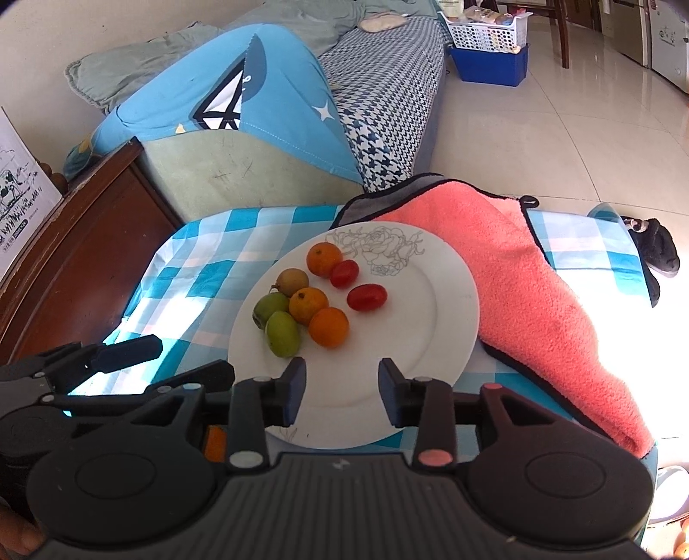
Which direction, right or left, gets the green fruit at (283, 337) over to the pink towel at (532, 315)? right
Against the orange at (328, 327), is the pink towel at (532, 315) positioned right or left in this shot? right
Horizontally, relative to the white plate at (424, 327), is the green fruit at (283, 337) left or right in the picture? left
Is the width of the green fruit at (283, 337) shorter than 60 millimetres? yep
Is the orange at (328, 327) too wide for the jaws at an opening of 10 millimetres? yep
